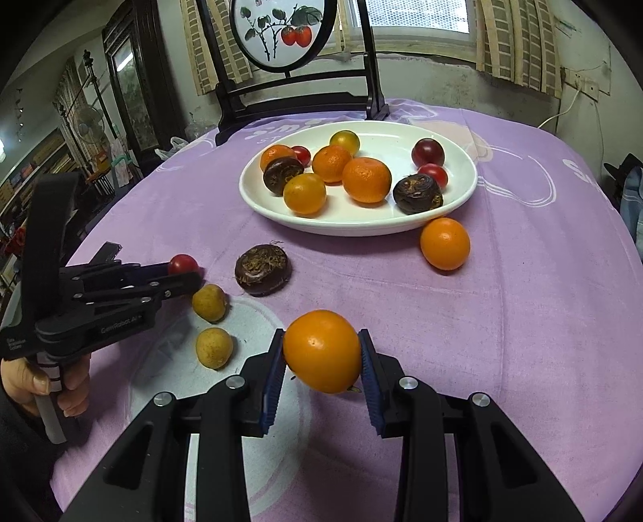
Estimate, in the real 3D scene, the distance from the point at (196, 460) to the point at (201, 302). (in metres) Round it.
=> 0.11 m
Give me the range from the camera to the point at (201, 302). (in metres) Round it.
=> 0.16 m
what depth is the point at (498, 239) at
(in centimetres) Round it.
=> 18 cm
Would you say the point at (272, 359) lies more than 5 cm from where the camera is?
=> Yep
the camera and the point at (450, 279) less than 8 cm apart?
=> Nope
